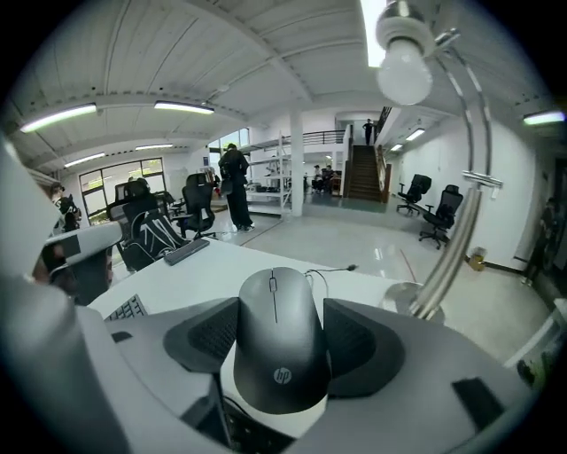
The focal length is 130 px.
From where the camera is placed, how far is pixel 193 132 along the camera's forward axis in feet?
11.03

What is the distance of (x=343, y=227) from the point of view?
2767mm

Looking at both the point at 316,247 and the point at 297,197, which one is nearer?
the point at 316,247

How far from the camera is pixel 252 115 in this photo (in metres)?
3.04

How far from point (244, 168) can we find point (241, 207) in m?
0.69

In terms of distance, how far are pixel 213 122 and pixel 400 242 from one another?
18.170ft

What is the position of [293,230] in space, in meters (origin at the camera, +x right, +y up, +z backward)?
(0.262, 0.030, -2.688)

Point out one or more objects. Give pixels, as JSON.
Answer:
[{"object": "grey mouse", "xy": [275, 356]}]

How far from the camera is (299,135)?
9.080 feet

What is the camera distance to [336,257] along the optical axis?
5.938 feet

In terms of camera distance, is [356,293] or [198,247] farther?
[198,247]

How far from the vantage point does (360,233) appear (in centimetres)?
244.5

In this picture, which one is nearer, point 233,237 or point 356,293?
point 356,293

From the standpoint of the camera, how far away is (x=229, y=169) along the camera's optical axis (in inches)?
82.86

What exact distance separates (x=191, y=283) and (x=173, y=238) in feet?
3.14

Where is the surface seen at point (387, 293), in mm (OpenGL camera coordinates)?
(215, -123, -215)

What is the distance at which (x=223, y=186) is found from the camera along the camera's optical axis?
6.935ft

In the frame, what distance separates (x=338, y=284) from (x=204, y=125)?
16.480 feet
